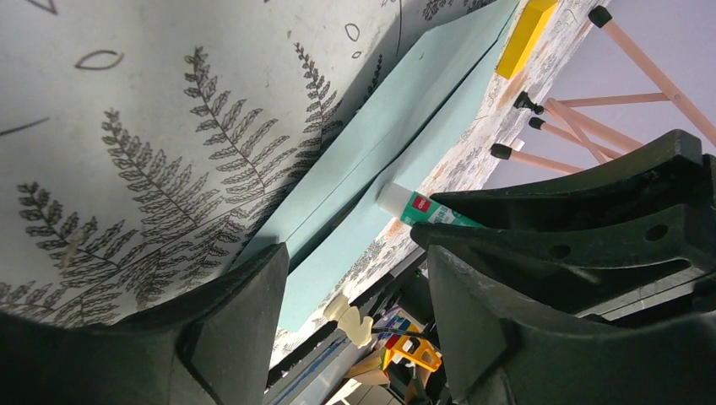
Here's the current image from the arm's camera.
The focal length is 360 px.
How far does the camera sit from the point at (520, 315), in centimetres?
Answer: 7.5
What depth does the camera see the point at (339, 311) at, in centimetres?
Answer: 29.1
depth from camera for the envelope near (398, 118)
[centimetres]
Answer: 16.5
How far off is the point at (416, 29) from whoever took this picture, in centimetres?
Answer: 13.4
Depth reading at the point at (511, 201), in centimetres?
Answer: 18.6
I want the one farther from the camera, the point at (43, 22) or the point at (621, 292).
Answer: point at (621, 292)
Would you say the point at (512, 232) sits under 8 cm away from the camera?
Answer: No.
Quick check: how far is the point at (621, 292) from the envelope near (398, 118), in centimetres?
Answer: 11.2
